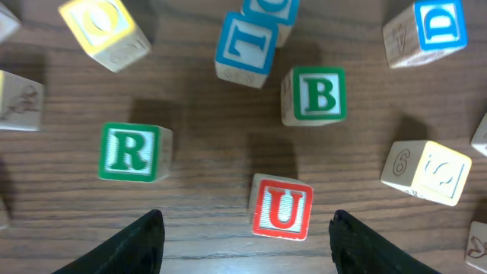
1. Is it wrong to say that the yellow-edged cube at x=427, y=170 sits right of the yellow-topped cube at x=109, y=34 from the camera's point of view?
no
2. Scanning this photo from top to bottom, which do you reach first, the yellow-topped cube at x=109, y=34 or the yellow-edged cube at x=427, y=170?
the yellow-topped cube
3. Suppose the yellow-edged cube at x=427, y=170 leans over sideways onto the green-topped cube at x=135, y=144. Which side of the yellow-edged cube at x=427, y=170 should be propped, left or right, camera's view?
left
